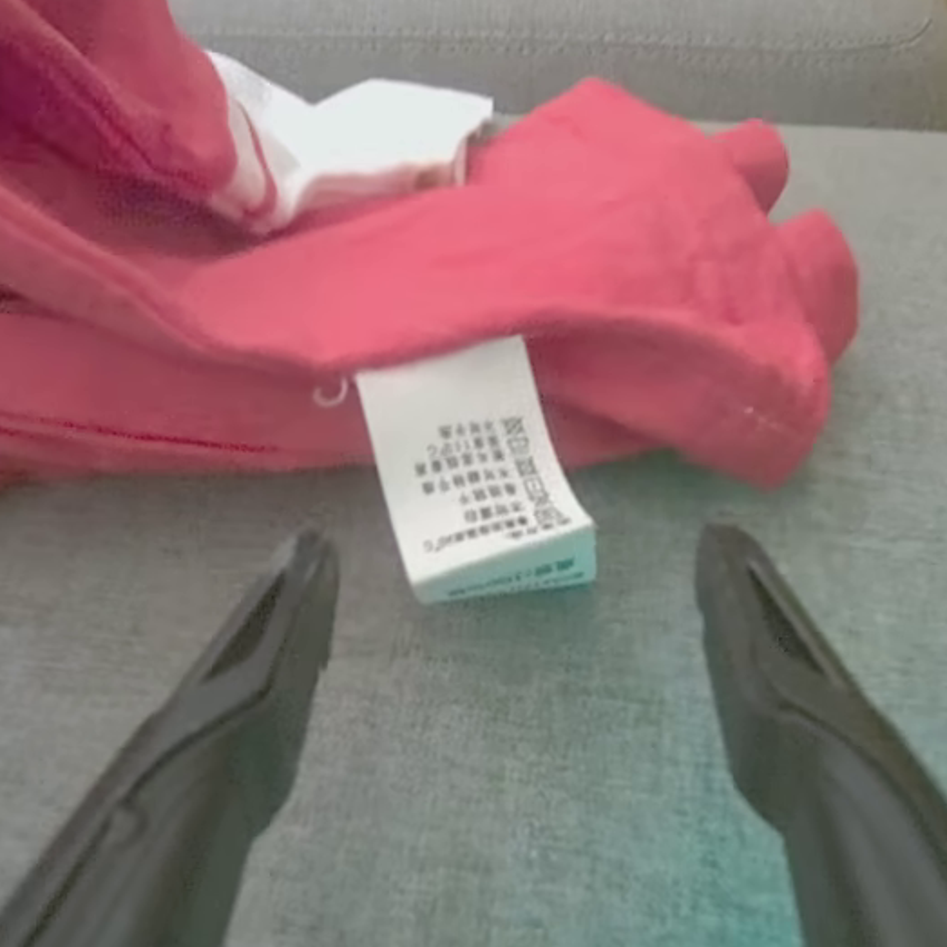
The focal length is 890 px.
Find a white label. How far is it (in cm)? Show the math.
Position in the image: (489, 520)
Endpoints: (449, 356), (509, 593)
Size in pixels = √((509 − 449)² + (593 − 356)²) = 244 px
Actual size ≈ 3.5 cm
Depth = focal length × actual size ÷ size in pixels = 890 × 3.5 ÷ 244 = 12.8 cm
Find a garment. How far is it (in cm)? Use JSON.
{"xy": [22, 290], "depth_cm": 12.8}
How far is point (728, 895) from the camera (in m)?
0.111
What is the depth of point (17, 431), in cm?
13.7
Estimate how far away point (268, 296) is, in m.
0.142
